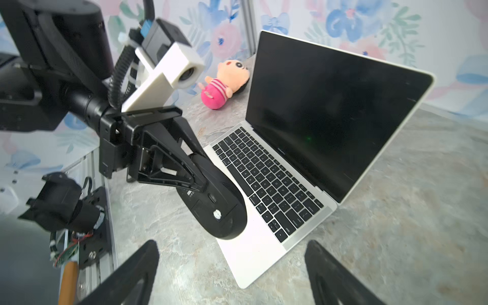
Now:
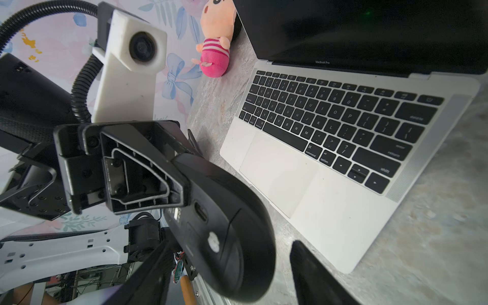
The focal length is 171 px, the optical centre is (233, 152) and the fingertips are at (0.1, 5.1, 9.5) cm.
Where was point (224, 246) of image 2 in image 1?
[224, 217]
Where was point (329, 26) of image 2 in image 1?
[289, 130]
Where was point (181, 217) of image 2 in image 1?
[193, 195]
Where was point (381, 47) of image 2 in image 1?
[310, 163]
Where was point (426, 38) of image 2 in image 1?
[327, 173]
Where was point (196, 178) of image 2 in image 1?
[213, 181]
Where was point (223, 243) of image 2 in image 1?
[224, 216]
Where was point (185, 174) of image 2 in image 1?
[205, 176]
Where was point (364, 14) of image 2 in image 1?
[307, 136]
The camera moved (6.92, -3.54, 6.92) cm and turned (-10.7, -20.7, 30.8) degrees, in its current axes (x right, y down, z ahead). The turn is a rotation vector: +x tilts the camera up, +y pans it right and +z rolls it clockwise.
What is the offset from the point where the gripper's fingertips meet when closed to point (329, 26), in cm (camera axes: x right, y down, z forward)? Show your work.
In image 1: (289, 130)
Lens distortion: small, but non-square pixels can throw off triangulation
Depth ≈ 20.7 cm
Right of the camera ≈ 11.7 cm
Down from the camera ≈ -14.3 cm
From the fingertips = (right, down, depth) - fingertips = (11.7, -14.3, 20.7) - (0.1, 5.1, 9.5) = (11.6, -19.4, 11.2) cm
Between the fingers? no
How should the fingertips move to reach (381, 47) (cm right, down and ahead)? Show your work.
In image 1: (310, 163)
Lens distortion: small, but non-square pixels can throw off triangulation
Depth ≈ 18.7 cm
Right of the camera ≈ 16.3 cm
Down from the camera ≈ -10.7 cm
From the fingertips = (right, down, depth) - fingertips = (16.3, -10.7, 18.7) - (0.1, 5.1, 9.5) = (16.2, -15.8, 9.2) cm
Between the fingers? no
